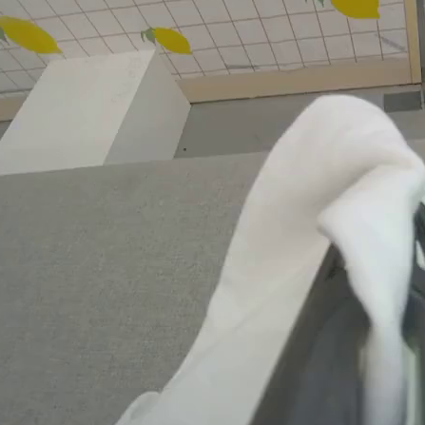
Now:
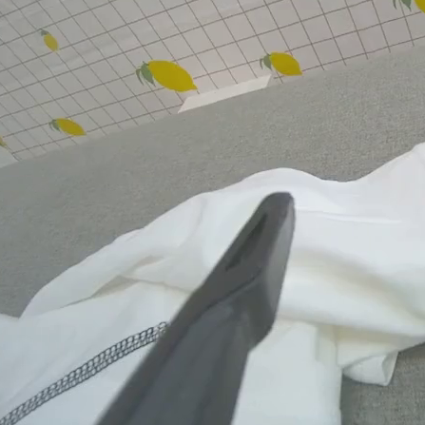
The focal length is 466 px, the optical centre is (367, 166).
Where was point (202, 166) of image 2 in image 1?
[6, 347]
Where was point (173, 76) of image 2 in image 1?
[31, 36]
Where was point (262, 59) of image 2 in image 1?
[144, 32]
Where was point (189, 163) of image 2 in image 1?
out of view
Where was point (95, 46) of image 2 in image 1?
out of view
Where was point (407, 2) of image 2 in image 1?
out of view
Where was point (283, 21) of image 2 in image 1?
out of view
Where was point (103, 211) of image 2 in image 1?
out of view
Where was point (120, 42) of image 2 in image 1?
out of view
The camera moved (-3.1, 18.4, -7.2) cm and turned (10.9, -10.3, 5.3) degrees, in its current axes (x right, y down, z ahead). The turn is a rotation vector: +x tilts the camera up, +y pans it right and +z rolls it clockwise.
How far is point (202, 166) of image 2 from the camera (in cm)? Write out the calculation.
Match in image 1: (6, 347)
Lens distortion: too large to triangulate
Depth by eye ≈ 36.1 cm
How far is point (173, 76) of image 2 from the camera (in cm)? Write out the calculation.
Match in image 1: (31, 36)
Lens distortion: too large to triangulate
Depth by eye ≈ 102.8 cm
